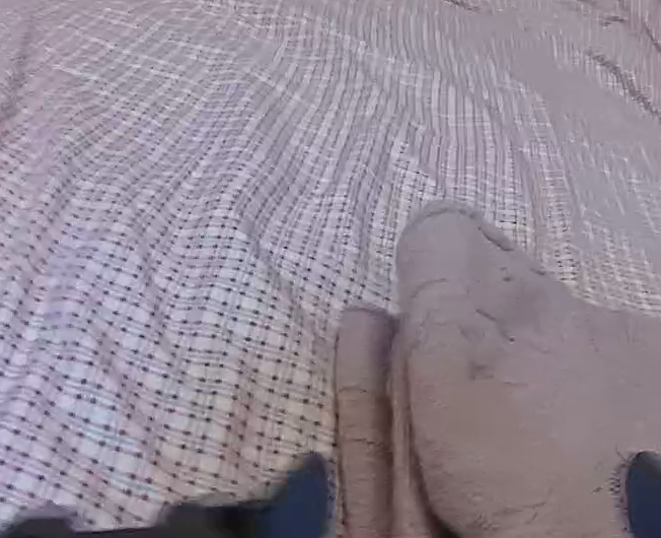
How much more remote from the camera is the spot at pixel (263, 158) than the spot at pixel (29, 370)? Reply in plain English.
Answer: Depth difference is 6.3 inches.
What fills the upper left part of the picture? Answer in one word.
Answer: Cloth
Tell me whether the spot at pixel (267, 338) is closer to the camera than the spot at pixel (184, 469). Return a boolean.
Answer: false
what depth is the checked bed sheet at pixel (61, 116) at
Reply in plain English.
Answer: Roughly 14.7 inches.
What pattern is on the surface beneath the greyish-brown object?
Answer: Checks with small dark marks
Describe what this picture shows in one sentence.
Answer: A soft-looking greyish-brown object with rounded ends lies on a wrinkled, pale pinkish checked cloth, with dark blue gripper tips at the bottom edge.
